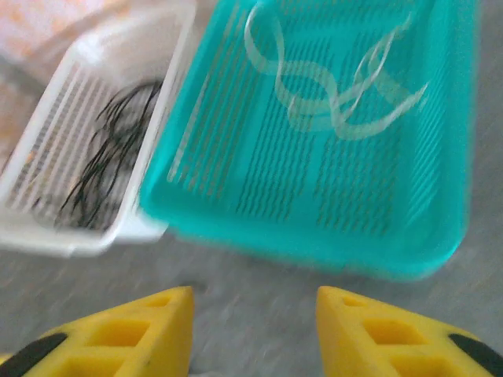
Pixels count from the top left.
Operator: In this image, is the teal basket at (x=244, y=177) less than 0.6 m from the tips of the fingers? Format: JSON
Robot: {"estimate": true}
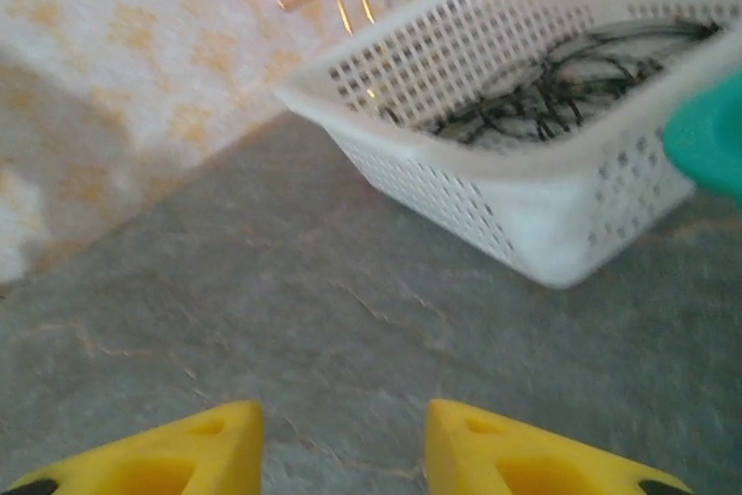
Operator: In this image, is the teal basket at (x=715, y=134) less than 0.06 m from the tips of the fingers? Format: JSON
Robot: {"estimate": false}
